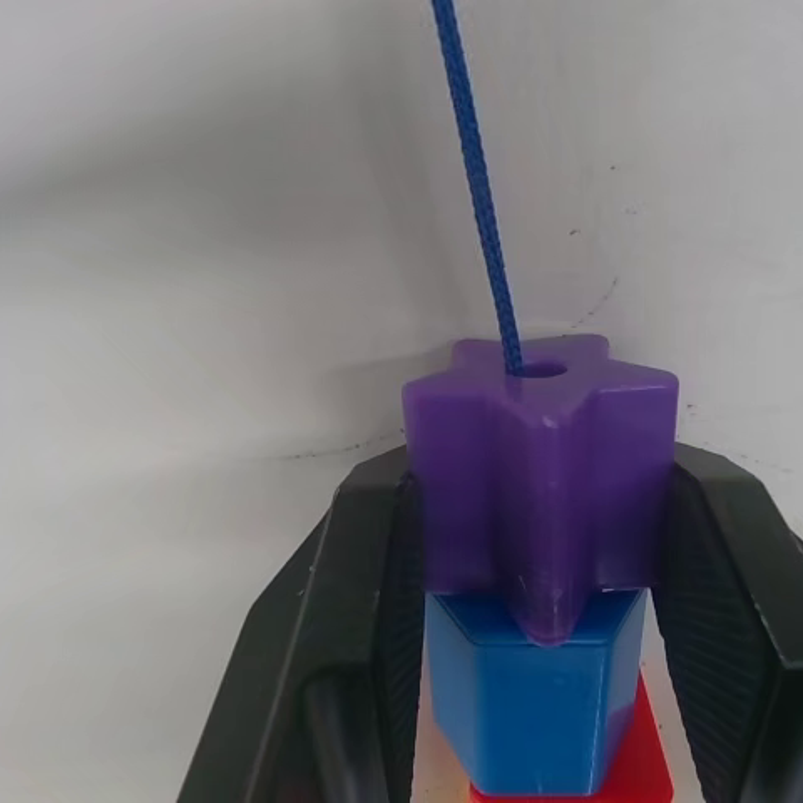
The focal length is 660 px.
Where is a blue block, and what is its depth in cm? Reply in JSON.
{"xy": [531, 703], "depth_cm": 9.1}
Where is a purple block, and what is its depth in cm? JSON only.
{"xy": [542, 470], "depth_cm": 7.3}
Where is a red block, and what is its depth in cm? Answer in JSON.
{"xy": [651, 762], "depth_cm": 10.4}
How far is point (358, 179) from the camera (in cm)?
8.9
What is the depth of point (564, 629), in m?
0.083
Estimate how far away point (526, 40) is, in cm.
8.0
